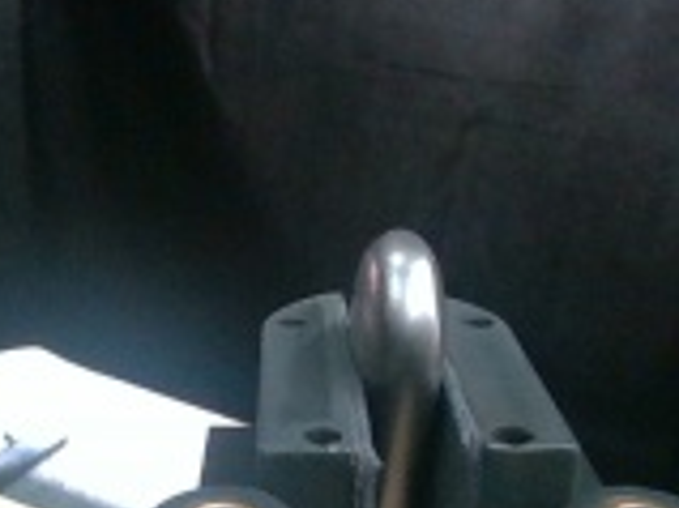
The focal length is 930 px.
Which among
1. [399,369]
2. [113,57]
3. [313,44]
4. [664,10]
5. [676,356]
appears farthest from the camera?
[113,57]

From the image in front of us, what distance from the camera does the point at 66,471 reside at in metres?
1.638

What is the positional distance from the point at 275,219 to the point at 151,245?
0.244 meters

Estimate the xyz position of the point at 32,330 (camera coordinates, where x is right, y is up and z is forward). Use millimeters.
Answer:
(-574, -143, 1695)

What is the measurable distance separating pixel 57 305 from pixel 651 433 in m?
1.020

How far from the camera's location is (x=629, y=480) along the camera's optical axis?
1.269 meters

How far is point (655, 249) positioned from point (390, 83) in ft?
1.318

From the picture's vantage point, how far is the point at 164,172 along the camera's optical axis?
1.458 metres

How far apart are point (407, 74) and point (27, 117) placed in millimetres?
676

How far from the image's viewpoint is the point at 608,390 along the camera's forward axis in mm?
1247

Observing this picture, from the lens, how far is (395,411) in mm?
90

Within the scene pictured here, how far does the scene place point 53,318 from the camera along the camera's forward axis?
1.661m

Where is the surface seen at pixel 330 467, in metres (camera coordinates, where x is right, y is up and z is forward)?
(-0.001, -0.018, 0.077)

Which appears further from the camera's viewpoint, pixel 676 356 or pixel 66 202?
pixel 66 202

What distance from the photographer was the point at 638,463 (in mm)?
1255

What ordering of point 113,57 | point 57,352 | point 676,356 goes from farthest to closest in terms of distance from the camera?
point 57,352 → point 113,57 → point 676,356

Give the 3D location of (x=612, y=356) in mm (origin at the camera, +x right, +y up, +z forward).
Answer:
(357, -136, 1230)

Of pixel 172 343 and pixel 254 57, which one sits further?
pixel 172 343

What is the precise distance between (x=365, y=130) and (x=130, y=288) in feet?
1.707

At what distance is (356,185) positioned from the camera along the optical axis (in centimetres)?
132.4

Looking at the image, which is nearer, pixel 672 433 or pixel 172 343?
pixel 672 433

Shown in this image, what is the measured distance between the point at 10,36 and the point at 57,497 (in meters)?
0.780

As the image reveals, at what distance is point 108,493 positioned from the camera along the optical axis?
5.267 feet
